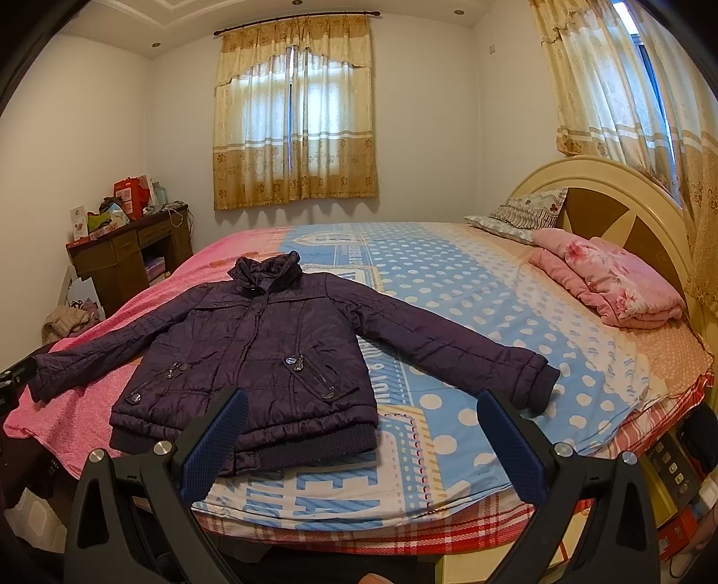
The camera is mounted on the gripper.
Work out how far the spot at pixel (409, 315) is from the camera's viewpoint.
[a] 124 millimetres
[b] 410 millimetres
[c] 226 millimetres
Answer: b
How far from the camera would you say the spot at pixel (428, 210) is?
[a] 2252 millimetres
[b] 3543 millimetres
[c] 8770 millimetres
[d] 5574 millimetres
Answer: a
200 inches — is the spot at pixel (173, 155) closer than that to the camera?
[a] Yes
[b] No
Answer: a
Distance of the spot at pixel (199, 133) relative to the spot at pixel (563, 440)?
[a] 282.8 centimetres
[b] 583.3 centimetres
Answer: a
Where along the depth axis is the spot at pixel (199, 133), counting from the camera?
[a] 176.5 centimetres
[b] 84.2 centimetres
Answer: a
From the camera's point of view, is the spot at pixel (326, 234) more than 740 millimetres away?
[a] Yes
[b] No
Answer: a
